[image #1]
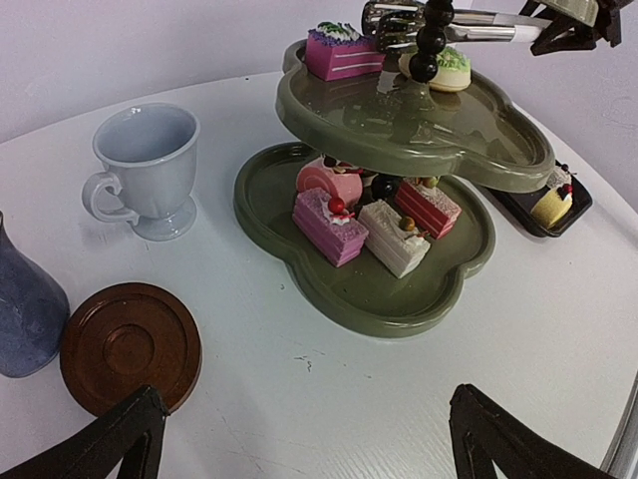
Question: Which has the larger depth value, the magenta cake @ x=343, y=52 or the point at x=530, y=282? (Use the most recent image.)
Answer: the point at x=530, y=282

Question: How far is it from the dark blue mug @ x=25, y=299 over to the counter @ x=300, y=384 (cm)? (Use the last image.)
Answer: 20.6 centimeters

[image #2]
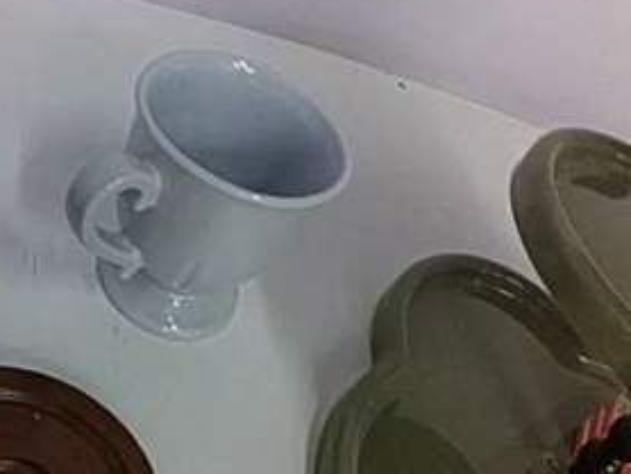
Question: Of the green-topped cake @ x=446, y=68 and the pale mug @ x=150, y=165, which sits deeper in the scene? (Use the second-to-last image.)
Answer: the green-topped cake

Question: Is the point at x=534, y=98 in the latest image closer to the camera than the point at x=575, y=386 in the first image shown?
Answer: no

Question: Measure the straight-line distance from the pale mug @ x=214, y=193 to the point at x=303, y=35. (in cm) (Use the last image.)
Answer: 35.3 centimeters

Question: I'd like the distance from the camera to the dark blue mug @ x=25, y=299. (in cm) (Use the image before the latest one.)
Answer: 17.3 centimeters

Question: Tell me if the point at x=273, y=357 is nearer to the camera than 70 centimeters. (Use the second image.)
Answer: yes

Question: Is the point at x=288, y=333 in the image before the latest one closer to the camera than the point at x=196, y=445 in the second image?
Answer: yes

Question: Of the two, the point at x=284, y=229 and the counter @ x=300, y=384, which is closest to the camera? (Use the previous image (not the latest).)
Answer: the counter @ x=300, y=384

